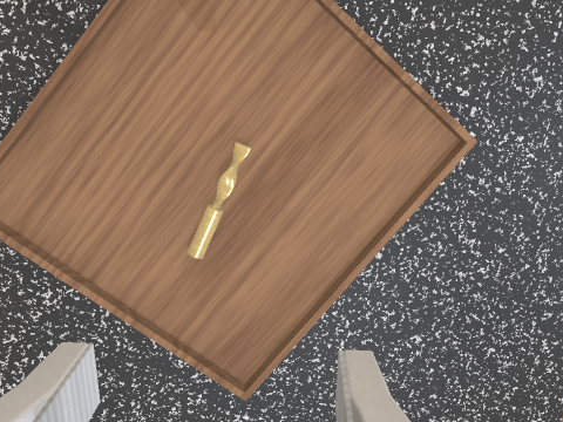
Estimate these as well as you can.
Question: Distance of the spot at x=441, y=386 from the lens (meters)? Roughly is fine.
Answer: 0.42 meters

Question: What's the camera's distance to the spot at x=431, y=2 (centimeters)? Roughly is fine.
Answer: 34 centimeters

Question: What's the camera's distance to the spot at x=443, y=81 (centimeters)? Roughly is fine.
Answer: 36 centimeters

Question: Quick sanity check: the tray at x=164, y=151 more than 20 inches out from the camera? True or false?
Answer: False

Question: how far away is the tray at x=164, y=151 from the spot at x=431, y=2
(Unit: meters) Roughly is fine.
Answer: 0.21 meters

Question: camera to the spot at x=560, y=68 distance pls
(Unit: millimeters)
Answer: 363 millimeters

